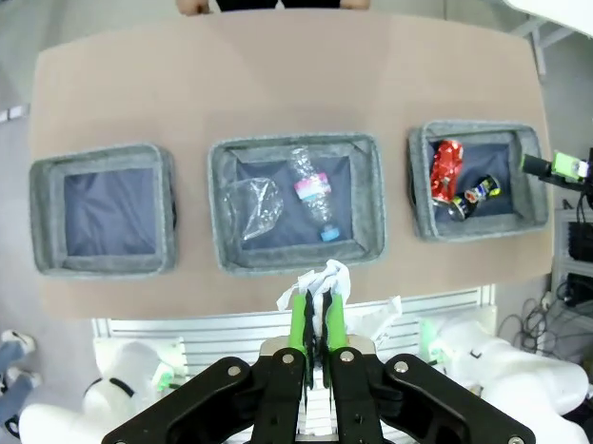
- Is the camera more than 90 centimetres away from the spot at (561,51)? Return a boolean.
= true
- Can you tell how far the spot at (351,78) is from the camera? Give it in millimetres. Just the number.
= 629
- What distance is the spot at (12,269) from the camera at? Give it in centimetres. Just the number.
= 142.6
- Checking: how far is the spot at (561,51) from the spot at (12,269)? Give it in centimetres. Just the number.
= 365.1
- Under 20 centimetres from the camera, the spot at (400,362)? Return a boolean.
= true
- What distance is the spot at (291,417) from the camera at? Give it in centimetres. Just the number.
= 8.1
